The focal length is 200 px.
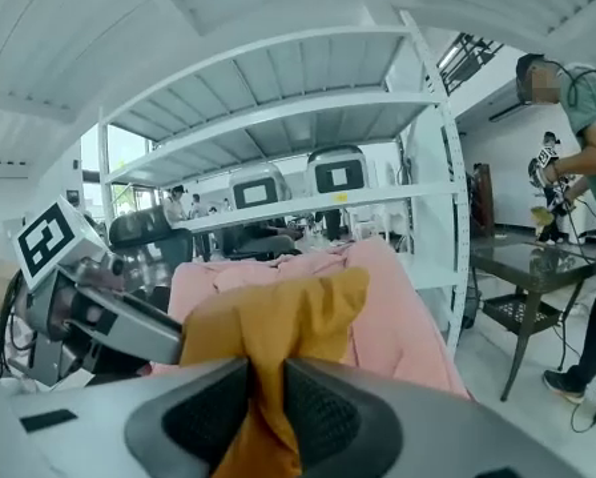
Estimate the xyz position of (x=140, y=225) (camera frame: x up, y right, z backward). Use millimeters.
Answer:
(82, -806, -851)

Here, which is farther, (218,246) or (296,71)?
(218,246)

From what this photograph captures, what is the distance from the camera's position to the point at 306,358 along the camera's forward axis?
0.10 metres

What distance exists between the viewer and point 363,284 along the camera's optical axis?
0.12 meters

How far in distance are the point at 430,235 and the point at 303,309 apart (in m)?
1.56

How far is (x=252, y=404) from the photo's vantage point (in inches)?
3.76

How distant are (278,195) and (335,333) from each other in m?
1.03

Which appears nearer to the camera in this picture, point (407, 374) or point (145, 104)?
point (407, 374)

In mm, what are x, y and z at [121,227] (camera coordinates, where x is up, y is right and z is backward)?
(78, -904, -809)

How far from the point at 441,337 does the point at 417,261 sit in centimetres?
105.3

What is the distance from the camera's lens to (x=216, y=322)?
0.11m

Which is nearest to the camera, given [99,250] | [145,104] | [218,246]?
[99,250]

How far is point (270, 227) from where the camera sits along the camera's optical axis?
192.4 centimetres

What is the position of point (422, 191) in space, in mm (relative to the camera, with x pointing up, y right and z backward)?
(220, 567, -861)

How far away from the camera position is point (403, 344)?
0.40 m

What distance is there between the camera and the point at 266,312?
0.359 feet

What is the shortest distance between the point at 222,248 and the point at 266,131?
1153 mm

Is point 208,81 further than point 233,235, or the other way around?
point 233,235

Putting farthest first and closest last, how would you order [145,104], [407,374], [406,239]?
[406,239], [145,104], [407,374]

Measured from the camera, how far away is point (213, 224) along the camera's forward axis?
932 mm

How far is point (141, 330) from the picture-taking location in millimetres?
111

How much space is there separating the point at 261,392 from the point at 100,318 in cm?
13.2

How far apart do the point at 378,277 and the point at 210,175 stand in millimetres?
1514
